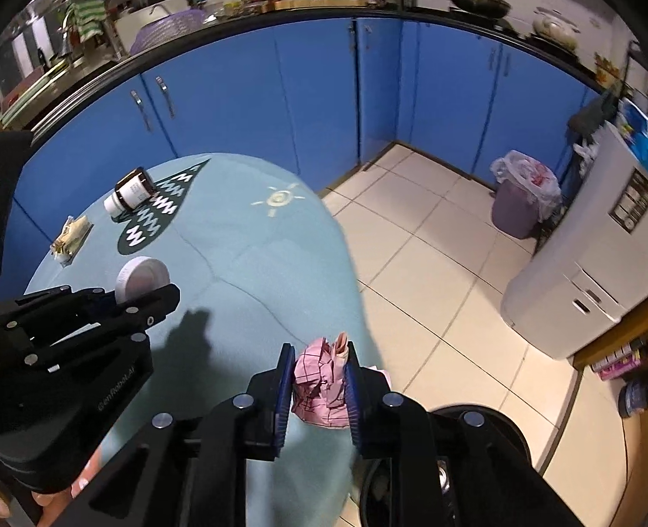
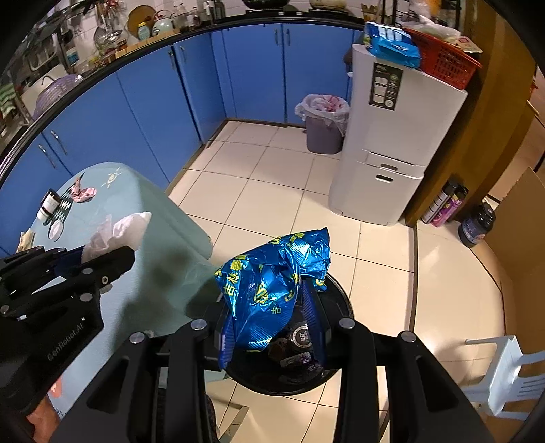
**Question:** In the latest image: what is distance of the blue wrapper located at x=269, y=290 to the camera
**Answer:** Somewhere near 4.1 in.

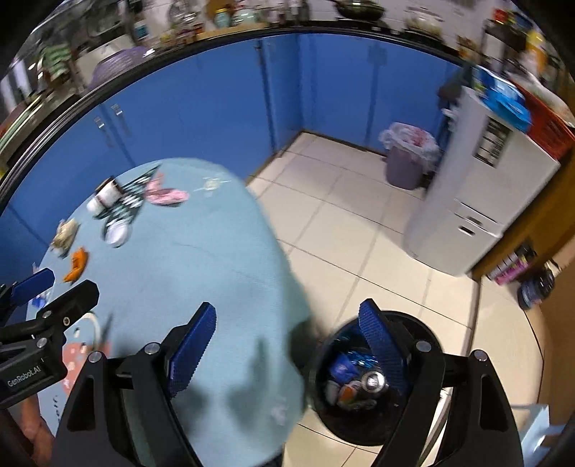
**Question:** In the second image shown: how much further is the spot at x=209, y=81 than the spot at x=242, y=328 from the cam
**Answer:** Close to 36.9 in.

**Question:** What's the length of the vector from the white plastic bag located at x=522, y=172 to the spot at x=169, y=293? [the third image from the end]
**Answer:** Estimated: 45.2 in.

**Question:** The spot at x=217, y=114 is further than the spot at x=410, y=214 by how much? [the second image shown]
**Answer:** 16.8 in farther.

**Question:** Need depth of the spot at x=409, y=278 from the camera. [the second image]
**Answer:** 29.6 in from the camera.

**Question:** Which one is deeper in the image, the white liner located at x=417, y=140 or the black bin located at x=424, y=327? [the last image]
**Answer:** The white liner is the farther one.

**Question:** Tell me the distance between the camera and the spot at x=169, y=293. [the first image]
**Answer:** About 5.7 in.

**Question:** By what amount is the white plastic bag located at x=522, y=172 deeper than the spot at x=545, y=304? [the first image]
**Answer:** Looks like 8.1 in.

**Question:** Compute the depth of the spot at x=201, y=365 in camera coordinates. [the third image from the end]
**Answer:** Looks like 6.4 in.

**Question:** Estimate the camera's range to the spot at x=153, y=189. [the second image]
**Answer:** It's roughly 13.7 in from the lens.

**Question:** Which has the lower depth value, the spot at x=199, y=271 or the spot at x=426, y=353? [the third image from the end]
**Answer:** The spot at x=199, y=271 is nearer.

